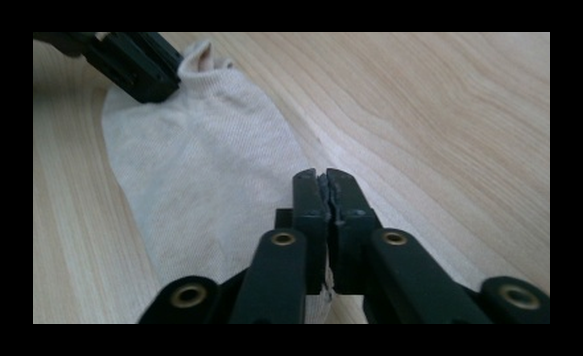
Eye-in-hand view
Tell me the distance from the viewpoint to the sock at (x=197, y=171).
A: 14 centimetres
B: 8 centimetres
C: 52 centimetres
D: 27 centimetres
A
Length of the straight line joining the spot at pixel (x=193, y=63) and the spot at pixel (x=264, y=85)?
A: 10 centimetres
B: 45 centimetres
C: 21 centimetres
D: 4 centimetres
D
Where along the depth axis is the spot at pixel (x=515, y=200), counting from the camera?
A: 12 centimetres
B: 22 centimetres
A
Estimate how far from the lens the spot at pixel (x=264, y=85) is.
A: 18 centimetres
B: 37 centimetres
A
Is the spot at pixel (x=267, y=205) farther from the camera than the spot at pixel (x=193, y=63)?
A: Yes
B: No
B
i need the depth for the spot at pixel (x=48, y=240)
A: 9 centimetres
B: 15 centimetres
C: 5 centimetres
B
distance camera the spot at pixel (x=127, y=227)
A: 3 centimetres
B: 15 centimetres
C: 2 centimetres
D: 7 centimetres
B
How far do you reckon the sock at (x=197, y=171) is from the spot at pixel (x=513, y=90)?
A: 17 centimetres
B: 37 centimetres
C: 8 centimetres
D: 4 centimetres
A
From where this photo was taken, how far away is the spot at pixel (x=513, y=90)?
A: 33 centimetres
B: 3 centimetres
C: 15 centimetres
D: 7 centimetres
C
